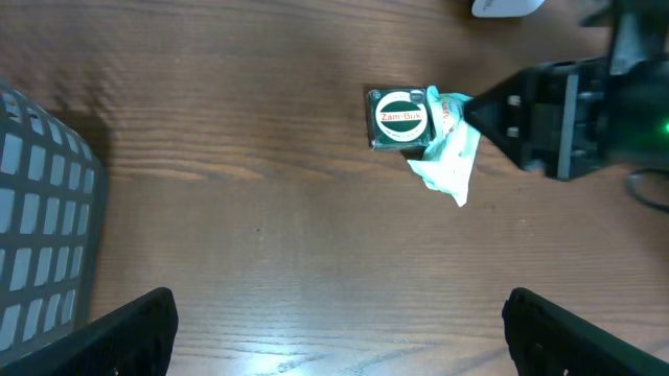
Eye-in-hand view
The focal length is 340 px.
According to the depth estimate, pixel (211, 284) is 34.1 centimeters from the camera.
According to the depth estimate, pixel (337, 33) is 39.8 centimeters from the camera.
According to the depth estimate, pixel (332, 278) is 35.4 centimeters from the camera.
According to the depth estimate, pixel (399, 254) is 36.4 centimeters from the camera.
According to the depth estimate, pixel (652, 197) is 40.3 centimeters from the camera.
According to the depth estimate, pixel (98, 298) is 32.9 centimeters from the camera.
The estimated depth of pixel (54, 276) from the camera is 26.4 centimeters.
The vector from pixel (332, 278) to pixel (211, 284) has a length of 12.3 centimeters.
